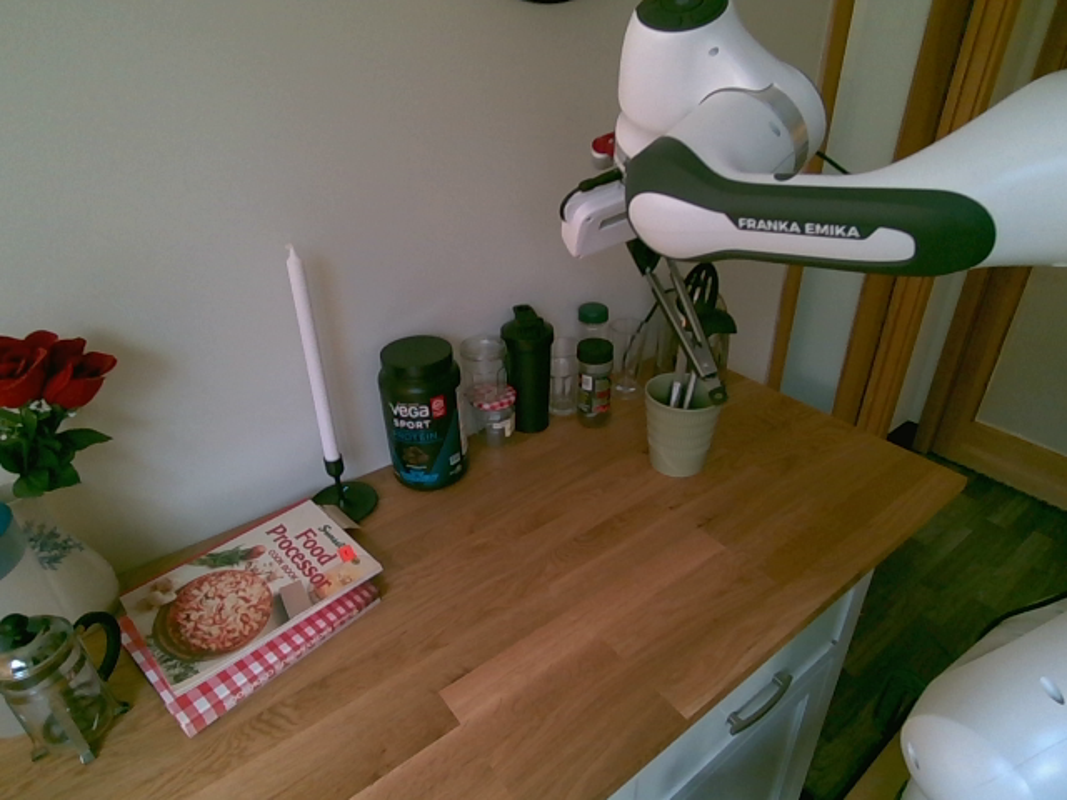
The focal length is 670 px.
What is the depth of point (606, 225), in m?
0.686
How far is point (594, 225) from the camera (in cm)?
67.8
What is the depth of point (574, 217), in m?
0.669
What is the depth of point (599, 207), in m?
0.657
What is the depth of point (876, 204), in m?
0.396
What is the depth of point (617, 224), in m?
0.691
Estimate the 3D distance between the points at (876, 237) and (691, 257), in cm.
14.1
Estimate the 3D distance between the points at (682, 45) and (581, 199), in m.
0.182
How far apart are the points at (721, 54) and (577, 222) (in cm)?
20.9
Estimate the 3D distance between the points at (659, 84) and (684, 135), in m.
0.064
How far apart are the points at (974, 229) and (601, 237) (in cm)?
37.6
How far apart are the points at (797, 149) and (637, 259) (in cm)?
28.0
